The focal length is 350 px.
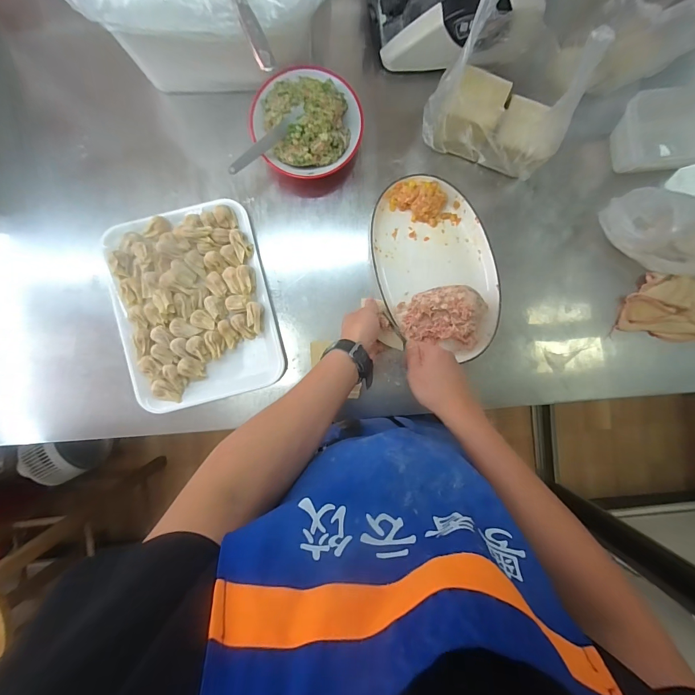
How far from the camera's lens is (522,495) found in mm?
363

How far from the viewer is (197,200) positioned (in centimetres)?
60.2

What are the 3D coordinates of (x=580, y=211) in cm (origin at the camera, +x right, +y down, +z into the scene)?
(40.2, -23.5, 60.8)

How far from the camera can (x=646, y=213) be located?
0.568 m

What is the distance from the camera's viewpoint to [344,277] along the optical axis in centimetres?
60.9

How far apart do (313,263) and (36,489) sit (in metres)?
1.245

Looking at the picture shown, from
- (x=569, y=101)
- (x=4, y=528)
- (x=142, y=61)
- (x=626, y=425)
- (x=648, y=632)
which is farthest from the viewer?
(x=626, y=425)

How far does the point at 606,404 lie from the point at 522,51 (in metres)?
1.473

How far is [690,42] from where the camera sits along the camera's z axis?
51.1 centimetres

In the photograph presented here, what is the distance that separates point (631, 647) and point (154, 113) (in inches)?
35.60

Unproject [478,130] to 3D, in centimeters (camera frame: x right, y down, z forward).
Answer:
(19.7, -32.6, 53.0)

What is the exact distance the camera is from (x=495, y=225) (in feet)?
2.066

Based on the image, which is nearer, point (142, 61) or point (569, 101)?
point (569, 101)

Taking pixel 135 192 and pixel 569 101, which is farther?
pixel 135 192

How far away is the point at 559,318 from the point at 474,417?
330 mm

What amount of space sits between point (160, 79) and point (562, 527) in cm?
81.4

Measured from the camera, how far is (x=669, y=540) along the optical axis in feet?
4.735

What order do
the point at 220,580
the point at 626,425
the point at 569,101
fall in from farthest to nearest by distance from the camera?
the point at 626,425 → the point at 569,101 → the point at 220,580

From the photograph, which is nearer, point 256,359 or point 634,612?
point 634,612

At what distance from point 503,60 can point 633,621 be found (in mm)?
684

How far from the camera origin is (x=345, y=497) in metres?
0.298

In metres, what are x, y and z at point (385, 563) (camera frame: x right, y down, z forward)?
(0.028, 0.157, 0.258)

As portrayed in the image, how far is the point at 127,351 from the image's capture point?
588 millimetres
